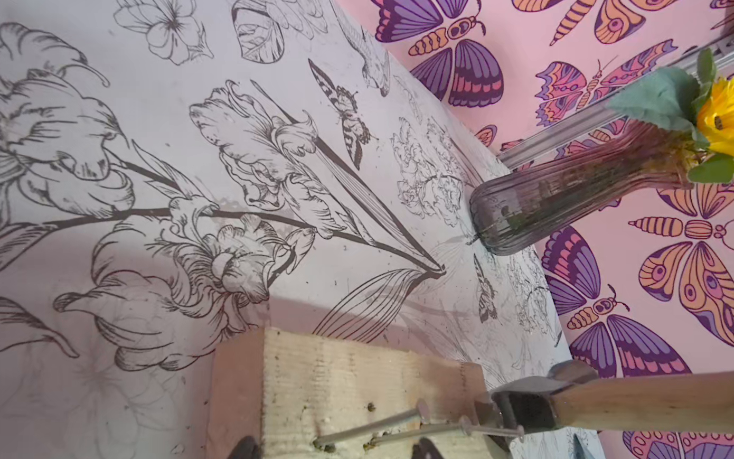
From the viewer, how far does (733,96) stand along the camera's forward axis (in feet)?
1.14

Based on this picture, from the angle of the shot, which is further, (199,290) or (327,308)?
(327,308)

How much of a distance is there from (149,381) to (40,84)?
0.402ft

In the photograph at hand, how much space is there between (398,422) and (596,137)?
2.660 ft

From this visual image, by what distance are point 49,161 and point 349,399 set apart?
0.15 meters

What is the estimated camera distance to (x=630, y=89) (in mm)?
342

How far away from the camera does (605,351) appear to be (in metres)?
0.70

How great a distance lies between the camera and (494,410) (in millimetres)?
247

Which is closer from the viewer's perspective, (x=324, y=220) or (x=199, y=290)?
(x=199, y=290)

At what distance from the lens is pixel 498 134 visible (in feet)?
2.59

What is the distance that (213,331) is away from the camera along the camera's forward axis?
0.16 metres

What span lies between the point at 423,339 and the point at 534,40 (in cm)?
50.0

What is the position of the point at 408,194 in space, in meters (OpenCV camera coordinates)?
(0.041, -0.033, 0.378)

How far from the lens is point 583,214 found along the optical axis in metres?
0.47

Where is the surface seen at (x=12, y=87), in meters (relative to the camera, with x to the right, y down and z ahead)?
(-0.138, -0.051, 0.131)

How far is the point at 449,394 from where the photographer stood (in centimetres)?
22.6

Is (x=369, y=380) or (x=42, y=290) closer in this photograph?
(x=42, y=290)
